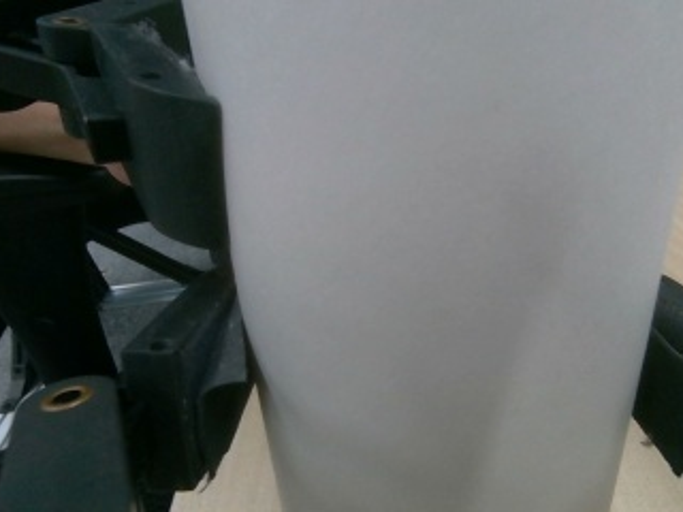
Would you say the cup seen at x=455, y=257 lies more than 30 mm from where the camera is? Yes
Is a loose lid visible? No
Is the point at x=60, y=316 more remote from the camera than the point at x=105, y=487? Yes
